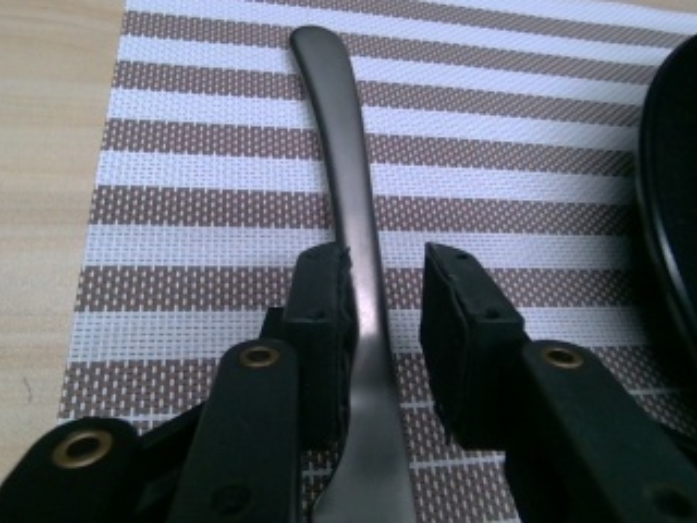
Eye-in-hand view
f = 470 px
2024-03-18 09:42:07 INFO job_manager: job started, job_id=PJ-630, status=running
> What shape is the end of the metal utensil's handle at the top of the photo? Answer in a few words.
Rounded
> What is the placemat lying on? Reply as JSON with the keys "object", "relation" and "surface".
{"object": "placemat", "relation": "on", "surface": "light wooden table"}
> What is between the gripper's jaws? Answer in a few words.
A metal utensil
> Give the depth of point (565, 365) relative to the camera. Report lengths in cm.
6.6 centimetres.
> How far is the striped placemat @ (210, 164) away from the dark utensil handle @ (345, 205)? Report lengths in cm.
3.9 centimetres.
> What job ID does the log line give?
The job ID in the log line is PJ-630.
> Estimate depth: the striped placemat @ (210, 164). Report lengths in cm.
12.7 centimetres.
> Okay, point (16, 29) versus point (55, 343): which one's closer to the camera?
Point (55, 343).
